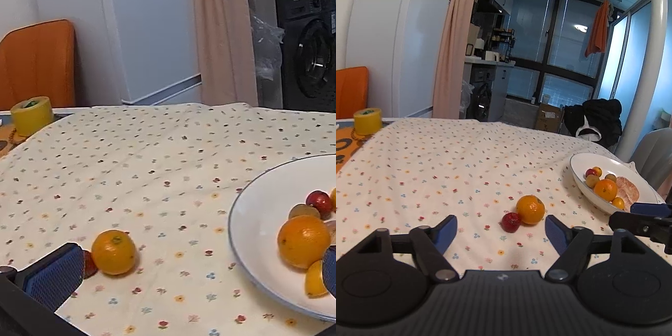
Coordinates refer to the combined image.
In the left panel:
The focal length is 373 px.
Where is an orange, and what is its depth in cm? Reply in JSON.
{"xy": [114, 251], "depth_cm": 29.4}
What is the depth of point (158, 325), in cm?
25.4
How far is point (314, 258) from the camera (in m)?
0.261
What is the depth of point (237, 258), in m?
0.258
